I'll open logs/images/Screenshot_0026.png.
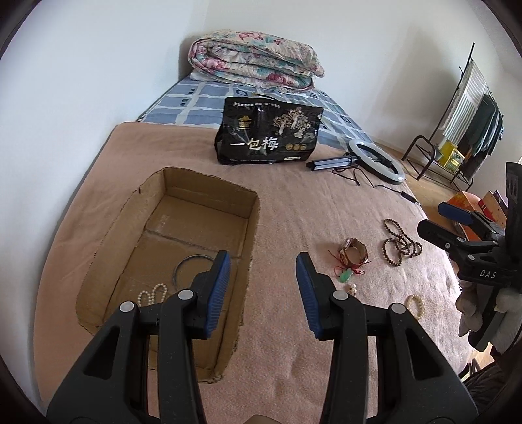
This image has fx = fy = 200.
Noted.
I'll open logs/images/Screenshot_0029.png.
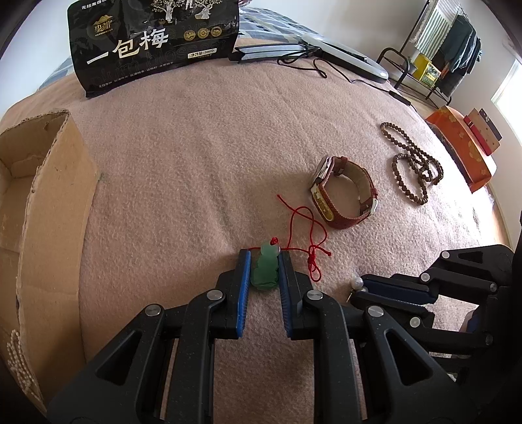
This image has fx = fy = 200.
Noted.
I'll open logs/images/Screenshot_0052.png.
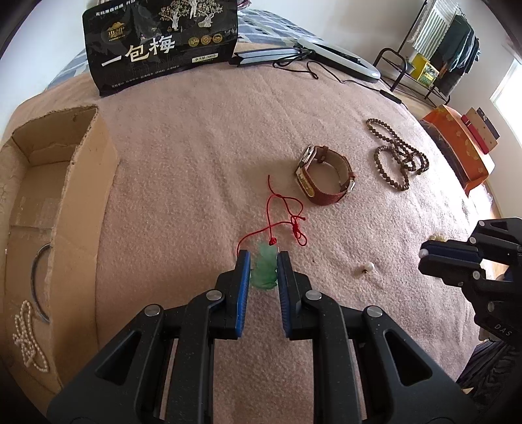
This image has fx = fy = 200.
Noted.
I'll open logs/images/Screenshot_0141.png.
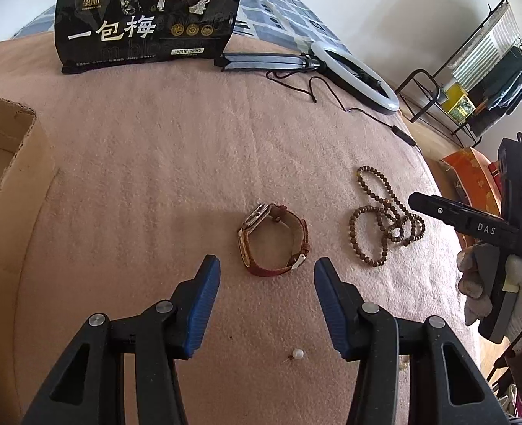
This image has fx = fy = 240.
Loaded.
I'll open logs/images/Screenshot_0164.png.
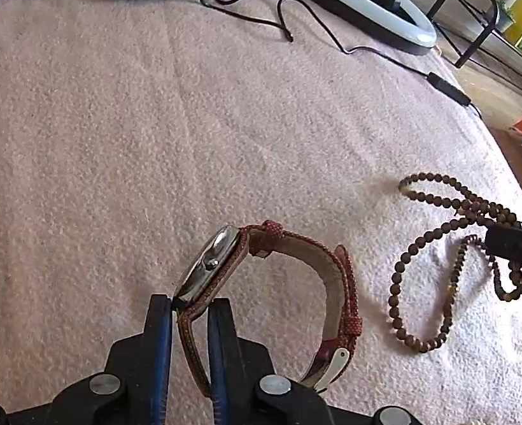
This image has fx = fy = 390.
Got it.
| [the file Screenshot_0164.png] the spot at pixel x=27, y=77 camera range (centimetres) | 18.4 |
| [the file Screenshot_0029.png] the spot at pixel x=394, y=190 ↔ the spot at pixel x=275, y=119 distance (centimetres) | 14.3 |
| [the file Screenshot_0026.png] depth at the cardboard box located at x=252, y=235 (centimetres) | 26.3 |
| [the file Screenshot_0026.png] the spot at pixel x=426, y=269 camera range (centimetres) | 35.2 |
